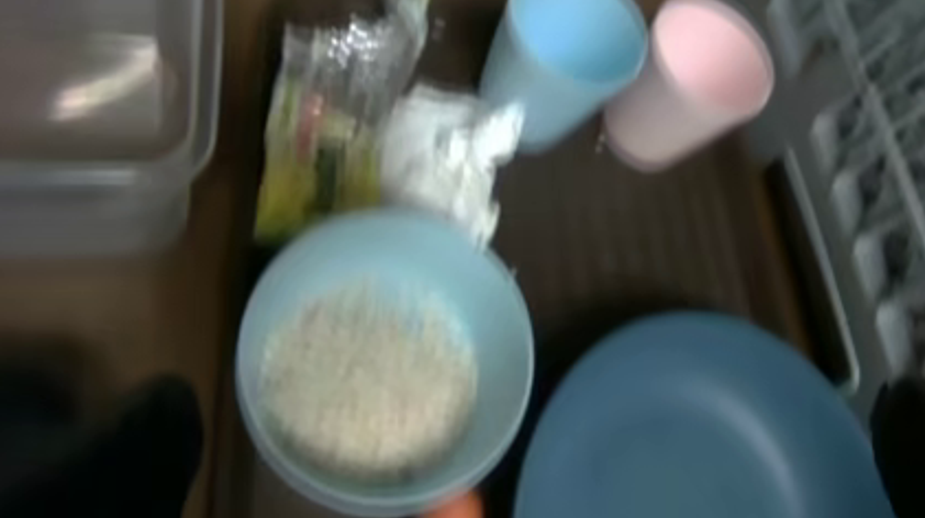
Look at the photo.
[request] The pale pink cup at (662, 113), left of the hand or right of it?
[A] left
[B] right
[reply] [B] right
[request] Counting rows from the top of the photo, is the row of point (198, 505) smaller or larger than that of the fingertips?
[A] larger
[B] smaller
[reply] [A] larger
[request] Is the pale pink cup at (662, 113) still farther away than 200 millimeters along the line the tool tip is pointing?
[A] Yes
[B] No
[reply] [A] Yes
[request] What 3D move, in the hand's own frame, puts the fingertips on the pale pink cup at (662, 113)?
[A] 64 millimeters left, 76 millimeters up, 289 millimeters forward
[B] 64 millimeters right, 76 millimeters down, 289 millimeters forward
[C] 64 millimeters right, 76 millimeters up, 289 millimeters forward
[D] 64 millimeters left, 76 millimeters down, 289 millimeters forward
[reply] [B] 64 millimeters right, 76 millimeters down, 289 millimeters forward
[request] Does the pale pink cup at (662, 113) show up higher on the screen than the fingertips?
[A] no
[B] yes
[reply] [B] yes
